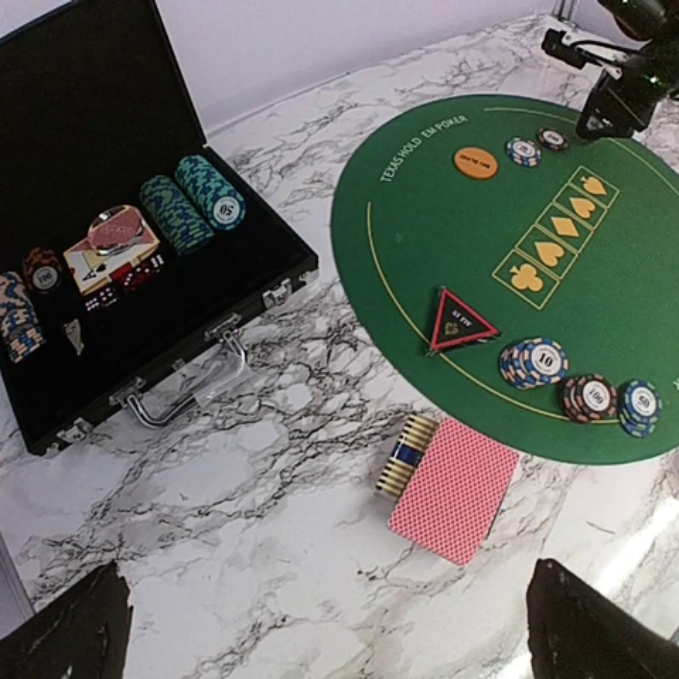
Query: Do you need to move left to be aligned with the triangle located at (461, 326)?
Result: No.
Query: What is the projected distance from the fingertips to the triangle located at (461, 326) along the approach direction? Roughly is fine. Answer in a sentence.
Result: The forward distance from the fingertips along the approach axis to the triangle located at (461, 326) is 30cm.
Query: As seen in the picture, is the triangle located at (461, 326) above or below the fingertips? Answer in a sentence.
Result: The triangle located at (461, 326) appears above the fingertips in the picture.
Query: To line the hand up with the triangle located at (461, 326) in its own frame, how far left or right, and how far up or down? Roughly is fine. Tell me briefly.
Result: The gripper should go 12cm right and 6cm down.
